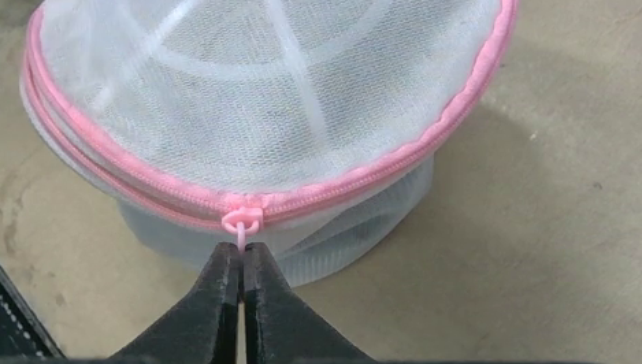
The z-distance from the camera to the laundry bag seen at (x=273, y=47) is 6.4 in.
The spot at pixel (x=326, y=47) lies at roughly 6.4 in from the camera.
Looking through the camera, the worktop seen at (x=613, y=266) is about 9.5 in away.
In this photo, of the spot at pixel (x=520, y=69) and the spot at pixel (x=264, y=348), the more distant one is the spot at pixel (x=520, y=69).
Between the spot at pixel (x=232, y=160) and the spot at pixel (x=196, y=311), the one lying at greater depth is the spot at pixel (x=232, y=160).
